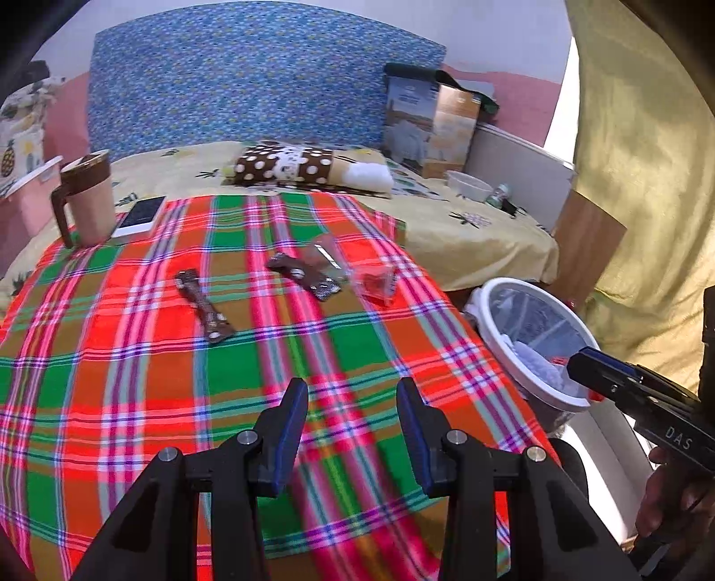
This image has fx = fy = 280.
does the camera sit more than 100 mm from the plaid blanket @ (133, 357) yes
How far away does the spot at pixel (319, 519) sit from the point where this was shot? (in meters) 0.124
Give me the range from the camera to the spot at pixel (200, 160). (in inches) 33.6
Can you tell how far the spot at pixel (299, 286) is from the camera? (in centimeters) 27.4
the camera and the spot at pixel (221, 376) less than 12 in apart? yes
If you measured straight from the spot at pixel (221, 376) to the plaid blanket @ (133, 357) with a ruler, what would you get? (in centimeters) 8.4
